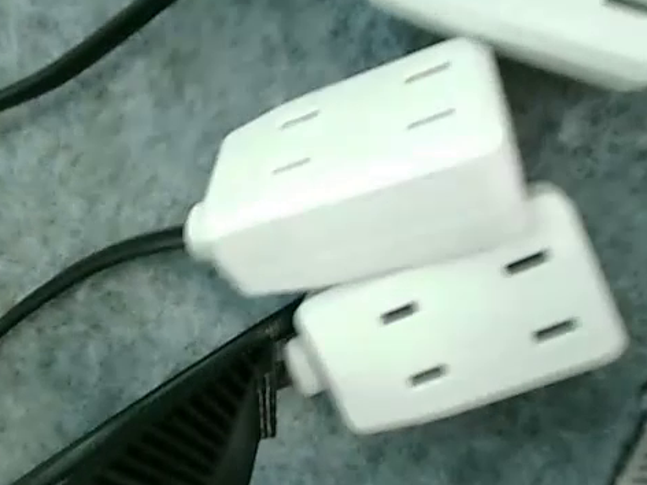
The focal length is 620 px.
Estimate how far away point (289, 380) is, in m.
0.128
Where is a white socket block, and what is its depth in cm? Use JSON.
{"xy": [606, 13], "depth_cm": 8.5}
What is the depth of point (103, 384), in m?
0.142
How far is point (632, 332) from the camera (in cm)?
11.6
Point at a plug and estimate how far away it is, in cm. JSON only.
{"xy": [383, 171], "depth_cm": 8.7}
